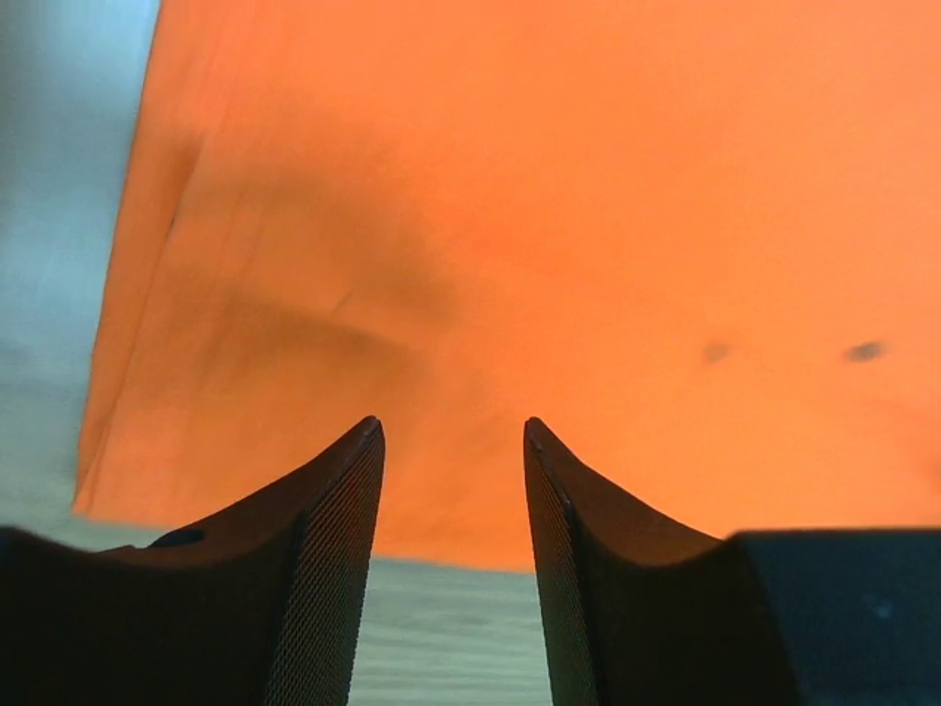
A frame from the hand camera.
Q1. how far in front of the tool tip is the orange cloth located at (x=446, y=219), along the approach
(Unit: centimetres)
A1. Roughly 6.6 centimeters

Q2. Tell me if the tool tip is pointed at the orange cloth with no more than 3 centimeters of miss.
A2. Yep

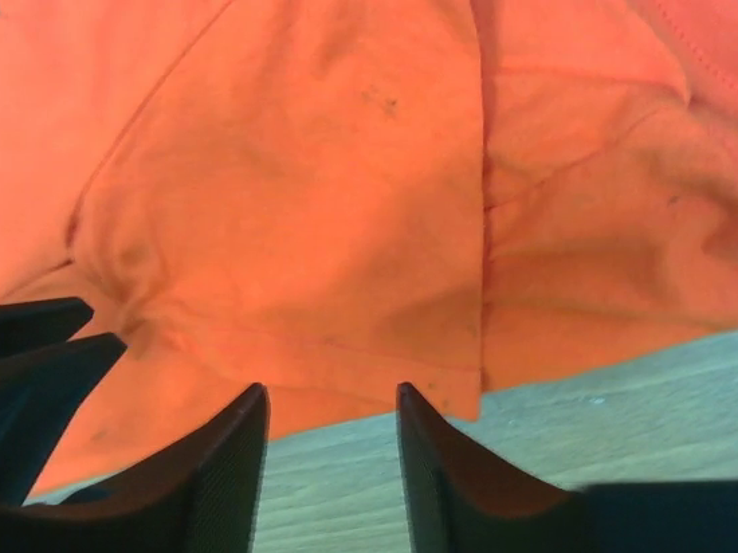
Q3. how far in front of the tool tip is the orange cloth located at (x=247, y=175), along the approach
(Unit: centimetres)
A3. Roughly 8.9 centimeters

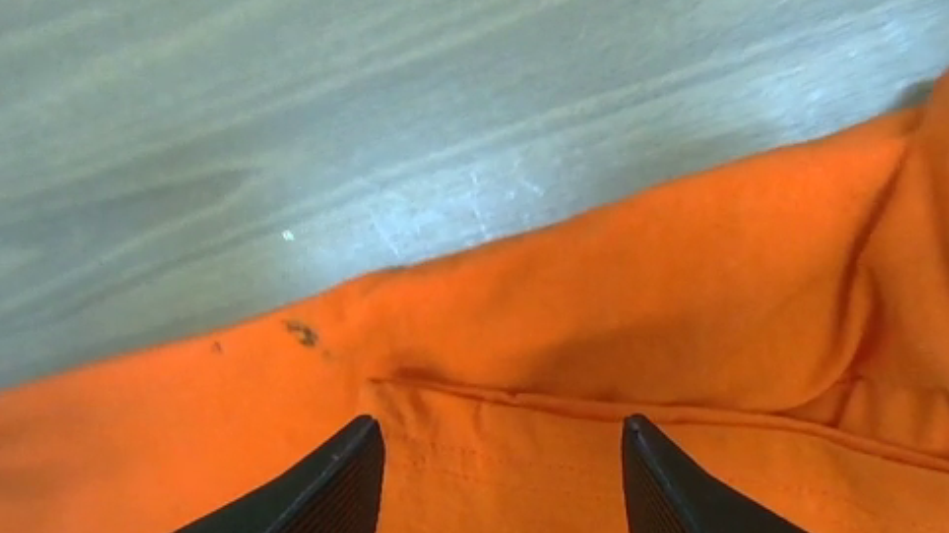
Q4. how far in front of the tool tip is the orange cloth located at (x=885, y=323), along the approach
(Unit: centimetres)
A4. Roughly 2.1 centimeters

